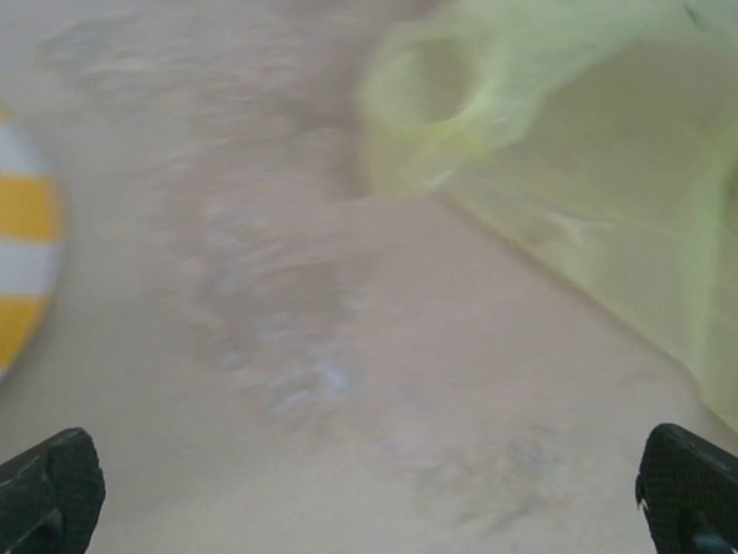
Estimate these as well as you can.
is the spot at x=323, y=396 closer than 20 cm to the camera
No
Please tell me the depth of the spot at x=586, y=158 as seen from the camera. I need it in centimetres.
40.7 cm
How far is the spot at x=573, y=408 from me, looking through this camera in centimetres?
30.7 cm
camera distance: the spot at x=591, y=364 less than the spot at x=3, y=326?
No
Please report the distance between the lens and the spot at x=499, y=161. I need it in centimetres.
38.8 cm
